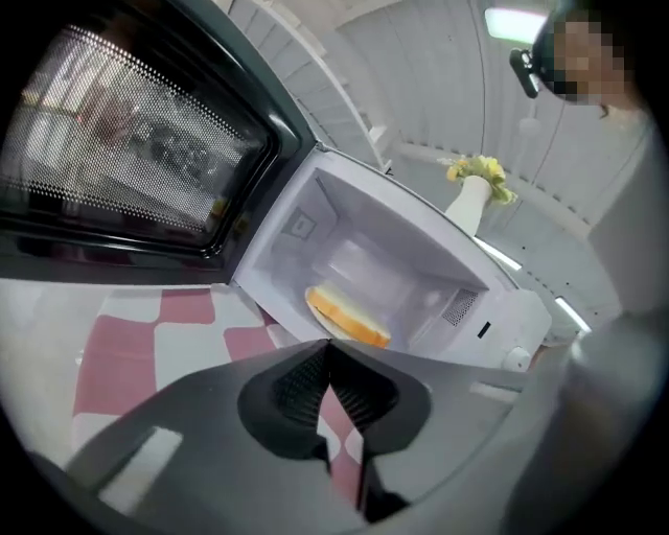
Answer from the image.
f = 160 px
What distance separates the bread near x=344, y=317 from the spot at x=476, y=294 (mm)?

179 millimetres.

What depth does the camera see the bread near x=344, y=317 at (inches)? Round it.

7 inches.

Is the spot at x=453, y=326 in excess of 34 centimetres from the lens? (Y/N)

N.

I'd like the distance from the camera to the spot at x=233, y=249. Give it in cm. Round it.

18 centimetres.

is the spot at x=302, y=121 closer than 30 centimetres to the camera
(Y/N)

Y.

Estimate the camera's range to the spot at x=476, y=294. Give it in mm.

163 millimetres.

